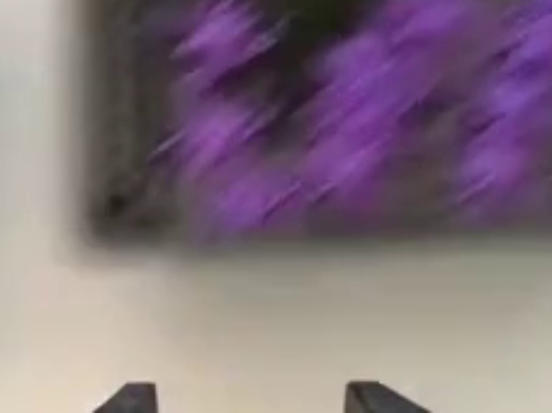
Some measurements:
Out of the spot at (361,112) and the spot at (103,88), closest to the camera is the spot at (103,88).
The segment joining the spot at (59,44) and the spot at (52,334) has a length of 9.0 cm.
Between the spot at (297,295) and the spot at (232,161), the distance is 4.2 cm.
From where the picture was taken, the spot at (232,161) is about 22.5 cm away.
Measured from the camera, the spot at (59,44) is 24.1 cm away.
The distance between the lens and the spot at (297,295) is 22.2 cm.
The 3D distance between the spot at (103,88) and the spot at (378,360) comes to 10.3 cm.
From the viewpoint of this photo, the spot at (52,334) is 21.5 cm away.
